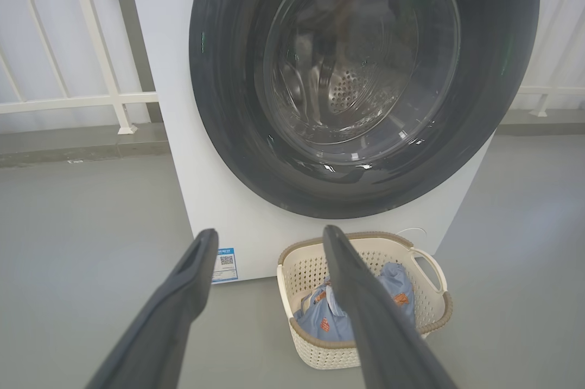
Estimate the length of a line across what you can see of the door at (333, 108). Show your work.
Physical size ≈ 45.2 cm
Edges: (198, 108), (508, 108)
Size in the image = 508 − 198 = 310 px
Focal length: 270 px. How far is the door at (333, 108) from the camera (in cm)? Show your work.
Distance from the camera = focal length × physical size ÷ size in the image = 270 × 45.2 ÷ 310 = 39.4 cm
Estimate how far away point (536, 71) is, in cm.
119.4
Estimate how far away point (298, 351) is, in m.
0.452
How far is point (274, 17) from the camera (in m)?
0.328
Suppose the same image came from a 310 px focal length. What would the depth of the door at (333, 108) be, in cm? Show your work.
Distance from the camera = focal length × physical size ÷ size in the image = 310 × 45.2 ÷ 310 = 45.2 cm
